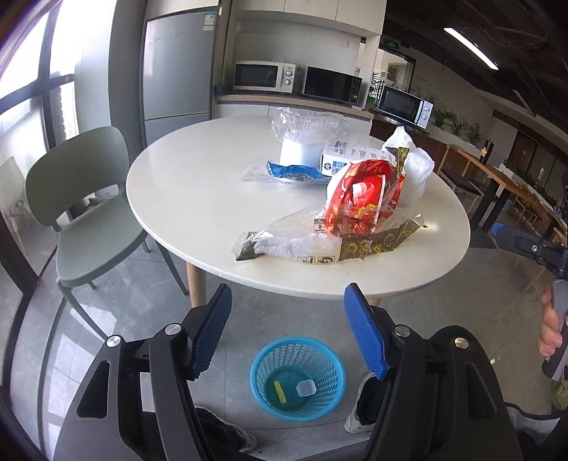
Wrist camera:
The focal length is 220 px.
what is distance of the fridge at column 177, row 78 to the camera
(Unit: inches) Roughly 37.6 in from the viewpoint.
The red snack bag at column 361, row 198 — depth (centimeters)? The depth is 20.4 cm.
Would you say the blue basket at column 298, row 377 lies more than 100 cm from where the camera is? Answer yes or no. no
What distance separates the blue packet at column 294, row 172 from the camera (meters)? Maybe 0.275 m.
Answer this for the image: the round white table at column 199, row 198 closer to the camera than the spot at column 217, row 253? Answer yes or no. no
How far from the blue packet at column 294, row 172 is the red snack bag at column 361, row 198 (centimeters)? Estimated: 10.5 cm.
